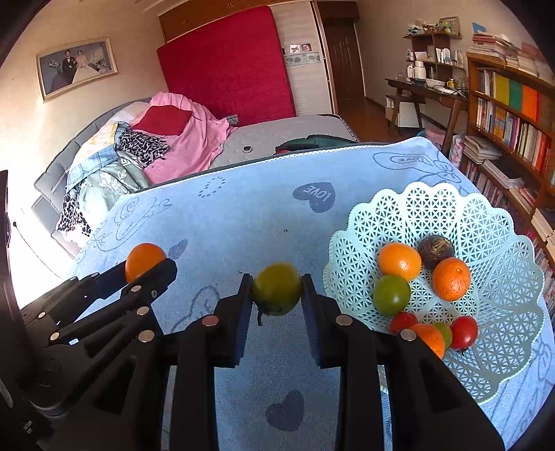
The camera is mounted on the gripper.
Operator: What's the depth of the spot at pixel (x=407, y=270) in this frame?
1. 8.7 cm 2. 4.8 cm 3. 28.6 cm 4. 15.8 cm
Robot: 4.
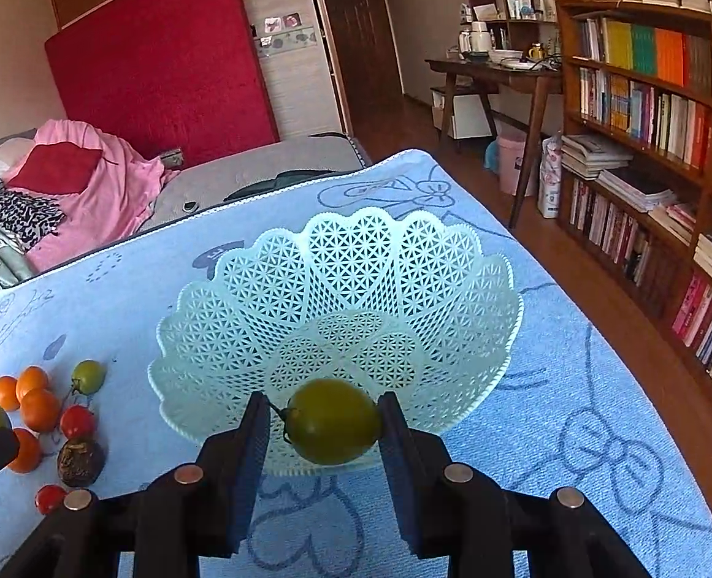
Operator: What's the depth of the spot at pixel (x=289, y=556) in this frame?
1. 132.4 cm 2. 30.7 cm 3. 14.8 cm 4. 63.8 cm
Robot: 3.
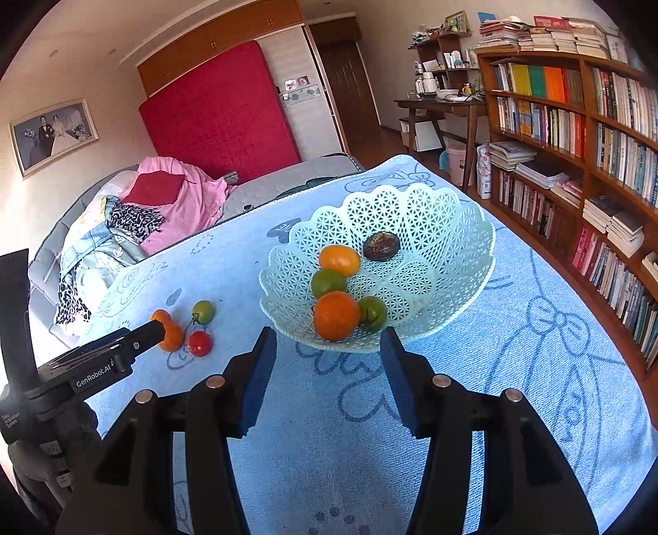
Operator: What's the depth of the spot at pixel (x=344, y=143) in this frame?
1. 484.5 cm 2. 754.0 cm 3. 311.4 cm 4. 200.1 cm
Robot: 3.
